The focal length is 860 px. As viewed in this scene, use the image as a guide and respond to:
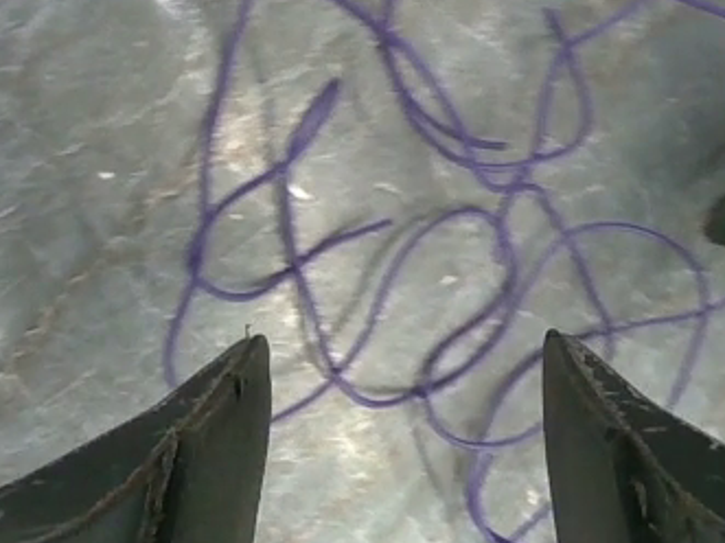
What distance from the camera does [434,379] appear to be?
8.85 inches

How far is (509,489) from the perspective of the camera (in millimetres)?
242

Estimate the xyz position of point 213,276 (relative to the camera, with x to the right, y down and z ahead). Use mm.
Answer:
(-33, 1, 196)

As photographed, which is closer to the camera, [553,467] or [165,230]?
[553,467]

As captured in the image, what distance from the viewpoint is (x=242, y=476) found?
0.415ft

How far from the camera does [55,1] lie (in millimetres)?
172

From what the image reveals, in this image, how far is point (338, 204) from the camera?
0.671ft

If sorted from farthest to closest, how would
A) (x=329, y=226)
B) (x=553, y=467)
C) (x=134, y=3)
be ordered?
(x=329, y=226), (x=134, y=3), (x=553, y=467)

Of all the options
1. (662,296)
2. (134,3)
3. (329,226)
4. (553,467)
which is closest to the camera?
(553,467)

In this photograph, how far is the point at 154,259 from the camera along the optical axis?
19.0 cm

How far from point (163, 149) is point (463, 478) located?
119 millimetres

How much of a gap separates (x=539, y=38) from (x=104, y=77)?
10.8cm

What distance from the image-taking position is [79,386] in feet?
0.618

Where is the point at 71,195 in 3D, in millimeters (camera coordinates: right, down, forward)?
(-60, -16, 180)

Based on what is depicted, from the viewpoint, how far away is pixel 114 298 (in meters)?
0.188

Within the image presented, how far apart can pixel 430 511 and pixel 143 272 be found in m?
0.102

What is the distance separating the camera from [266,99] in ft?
0.631

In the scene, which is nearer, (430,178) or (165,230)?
(165,230)

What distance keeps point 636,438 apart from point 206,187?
0.120 metres

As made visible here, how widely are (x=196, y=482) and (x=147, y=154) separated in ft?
0.332

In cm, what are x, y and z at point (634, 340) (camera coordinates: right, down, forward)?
(8.1, 2.0, 25.1)
